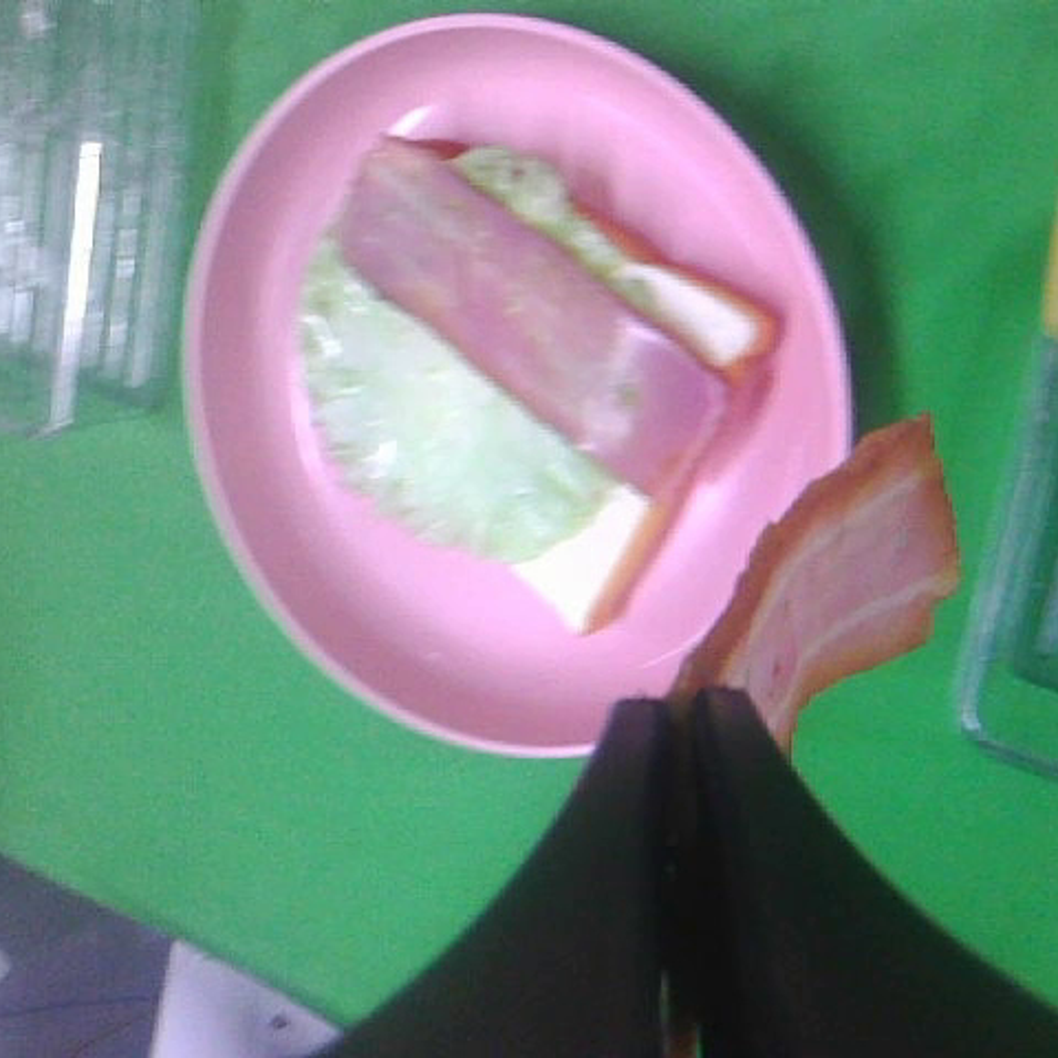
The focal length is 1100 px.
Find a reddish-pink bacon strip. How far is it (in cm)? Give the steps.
Pixel: (444, 252)
Edge pixels: (483, 371), (571, 258)
Size in pixels = √((571 − 483)² + (371 − 258)²) = 143 px
True size ≈ 4.1 cm
Depth = focal length × true size / size in pixels = 1100 × 4.1 / 143 = 31.5 cm
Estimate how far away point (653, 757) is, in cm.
10.1
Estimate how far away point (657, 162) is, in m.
0.310
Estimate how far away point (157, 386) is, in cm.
39.2
